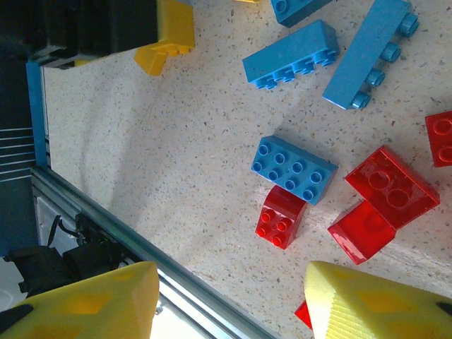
<question>Edge to edge, how wide is the blue brick at <295, 169>? Report lengths in inches. Number only.</question>
<answer>1.3</answer>
<question>How long does the blue brick at <295, 169> measure from end to end? Report lengths in inches. Number only.</question>
<answer>2.4</answer>
<question>So which is further, the red lego at <438, 123> or the blue brick at <295, 169>?</question>
<answer>blue brick</answer>
